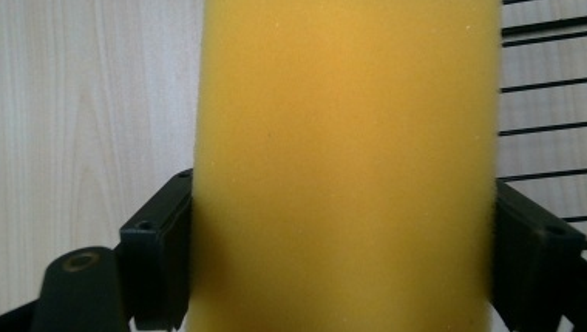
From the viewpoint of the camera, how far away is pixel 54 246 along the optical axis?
184 mm

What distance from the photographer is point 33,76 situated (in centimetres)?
19.1

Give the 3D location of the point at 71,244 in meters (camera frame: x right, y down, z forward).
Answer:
(-0.120, 0.043, 0.183)

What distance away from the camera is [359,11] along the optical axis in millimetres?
64

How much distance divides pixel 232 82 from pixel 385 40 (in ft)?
0.10

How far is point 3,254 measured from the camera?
187 mm

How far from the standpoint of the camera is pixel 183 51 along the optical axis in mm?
183

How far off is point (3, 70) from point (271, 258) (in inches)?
8.56

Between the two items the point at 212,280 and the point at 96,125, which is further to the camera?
the point at 96,125

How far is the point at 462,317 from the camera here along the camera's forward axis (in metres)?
0.07

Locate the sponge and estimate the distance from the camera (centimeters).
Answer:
[345, 159], 6.7 centimeters

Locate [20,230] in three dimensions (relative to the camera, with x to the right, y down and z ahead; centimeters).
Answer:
(-15.1, 3.6, 18.7)

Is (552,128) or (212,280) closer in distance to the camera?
(212,280)

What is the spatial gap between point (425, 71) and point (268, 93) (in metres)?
0.03

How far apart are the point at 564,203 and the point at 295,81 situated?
160 mm

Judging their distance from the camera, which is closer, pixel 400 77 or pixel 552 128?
pixel 400 77

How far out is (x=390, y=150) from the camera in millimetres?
66

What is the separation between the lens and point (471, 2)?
0.215 feet
